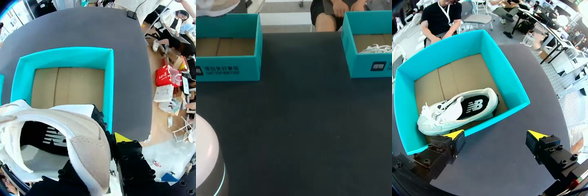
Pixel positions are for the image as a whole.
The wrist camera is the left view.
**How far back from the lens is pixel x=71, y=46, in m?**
0.369 m.

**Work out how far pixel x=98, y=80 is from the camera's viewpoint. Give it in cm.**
35.3 cm.

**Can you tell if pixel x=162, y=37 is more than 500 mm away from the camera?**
Yes.

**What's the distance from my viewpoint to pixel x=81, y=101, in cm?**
34.2 cm.

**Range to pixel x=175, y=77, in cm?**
92.7 cm.

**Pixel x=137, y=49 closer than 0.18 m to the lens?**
No.

